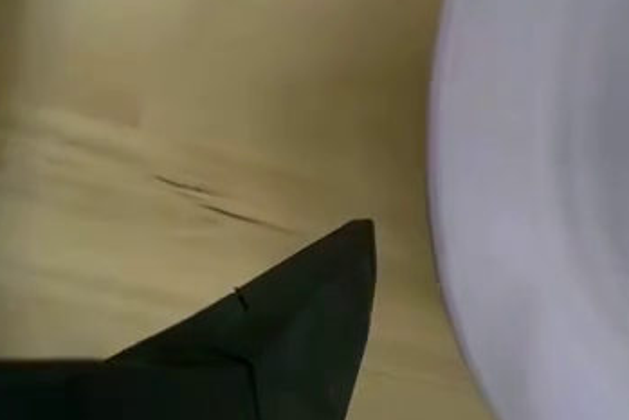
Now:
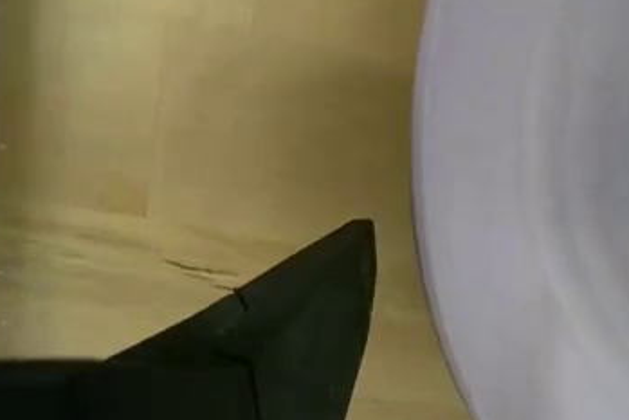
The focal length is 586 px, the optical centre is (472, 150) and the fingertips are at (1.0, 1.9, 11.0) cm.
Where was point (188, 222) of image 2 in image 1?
[182, 139]
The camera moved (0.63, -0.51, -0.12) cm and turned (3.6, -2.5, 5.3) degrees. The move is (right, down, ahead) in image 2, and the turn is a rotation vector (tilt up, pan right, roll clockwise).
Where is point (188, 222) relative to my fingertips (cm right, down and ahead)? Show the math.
Same point in image 1: (182, 139)
Lens distortion: small
Without the rotation = (182, 139) rotated by (-3.6, 2.5, -5.3) degrees = (214, 201)
Shift in x = 214 − 188 = 26 px
Pixels from centre = 214 − 472 = -258 px
Depth = (focal length × move right − pixels from centre × move ahead) ÷ shift = (586 × 0.63 − (-258) × (-0.12)) ÷ 26 = (369.18 − 30.96) ÷ 26 = 338.22 ÷ 26 = 13.0 cm
Right of the camera = (x − centre x) × depth ÷ focal length = (188 − 472) × 13.0 ÷ 586 = -6.3 cm
Down from the camera = (y − centre y) × depth ÷ focal length = (222 − 150) × 13.0 ÷ 586 = 1.6 cm
Offset = (right, down, depth) − fingertips = (-6.3, 1.6, 13.0) − (1.0, 1.9, 11.0) = (-7.3, -0.3, 2.0) cm
Between the fingers? no
